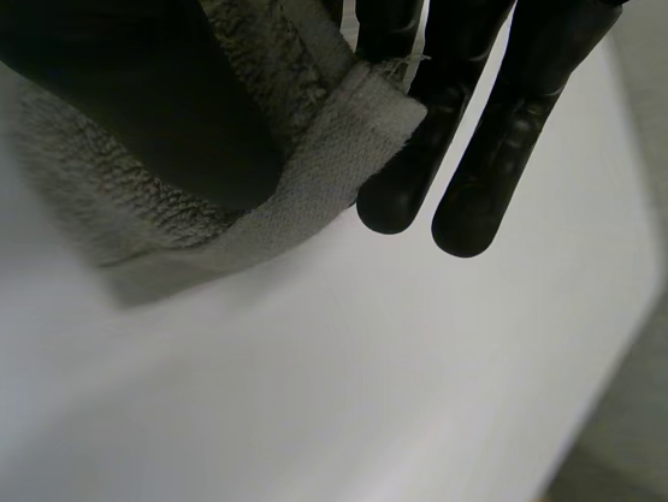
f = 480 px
The estimated depth of the point at 376,370 from the camera is 10.5 inches.
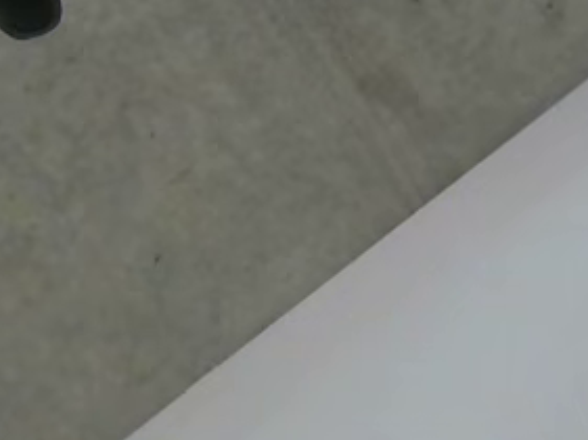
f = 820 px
The estimated depth of the point at 496,250 from the camera is 20.9 inches.
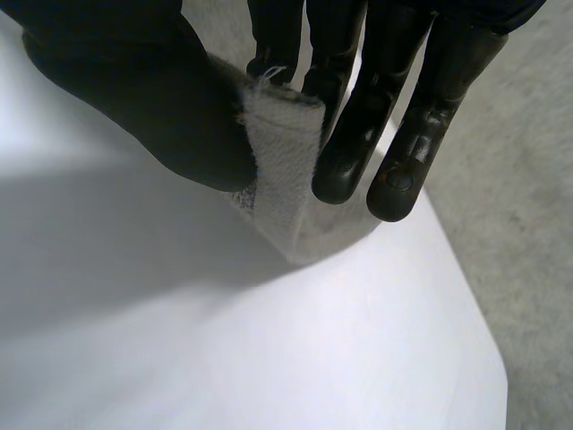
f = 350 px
The estimated depth of the point at 540,399 from the camera is 22.7 inches.
